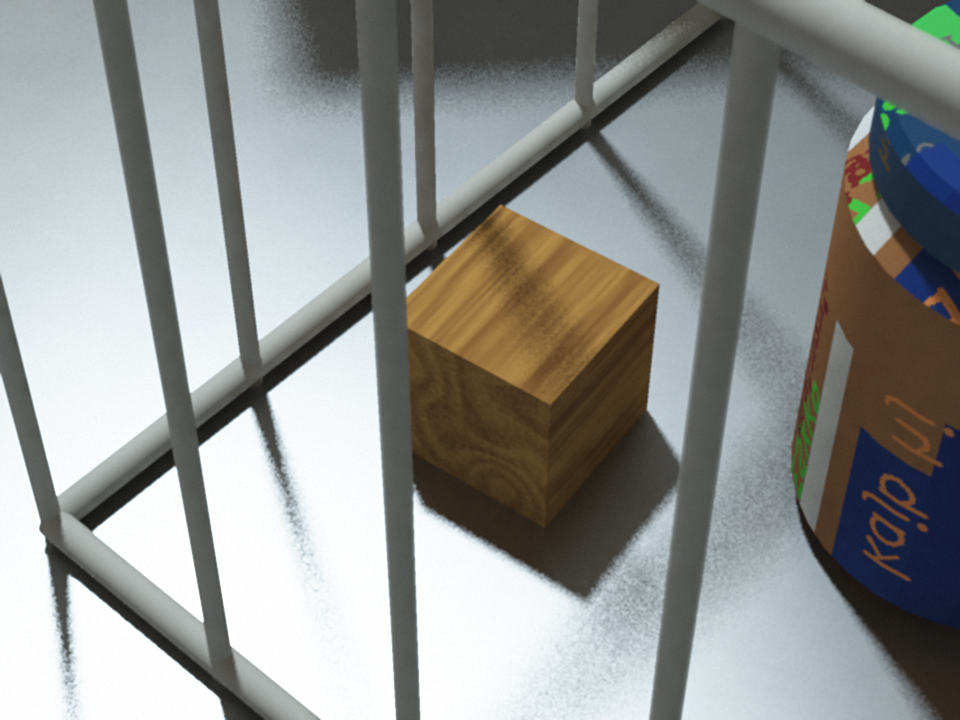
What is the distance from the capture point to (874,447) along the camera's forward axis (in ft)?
1.15

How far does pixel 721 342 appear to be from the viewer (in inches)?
8.00

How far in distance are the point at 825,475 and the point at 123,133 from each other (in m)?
0.16

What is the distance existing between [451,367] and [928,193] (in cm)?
10.2

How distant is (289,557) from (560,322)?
2.71 inches

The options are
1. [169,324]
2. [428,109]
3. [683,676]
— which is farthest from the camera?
[428,109]

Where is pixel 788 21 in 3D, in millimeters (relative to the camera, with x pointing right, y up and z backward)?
(26, 28, -168)

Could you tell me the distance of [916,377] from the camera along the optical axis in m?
0.33

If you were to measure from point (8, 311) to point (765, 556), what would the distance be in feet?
0.49

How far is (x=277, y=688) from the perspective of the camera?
358 mm

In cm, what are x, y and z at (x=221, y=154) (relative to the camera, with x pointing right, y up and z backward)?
(-4.7, 3.7, -36.5)

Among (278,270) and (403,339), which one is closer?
(403,339)

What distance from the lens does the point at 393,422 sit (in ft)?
0.86

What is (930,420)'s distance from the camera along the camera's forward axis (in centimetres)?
33.4

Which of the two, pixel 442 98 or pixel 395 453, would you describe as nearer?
pixel 395 453

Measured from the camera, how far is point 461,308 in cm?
37.8

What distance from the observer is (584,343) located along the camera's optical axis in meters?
0.37

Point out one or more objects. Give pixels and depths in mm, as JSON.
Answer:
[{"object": "block", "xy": [527, 362], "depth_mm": 369}]
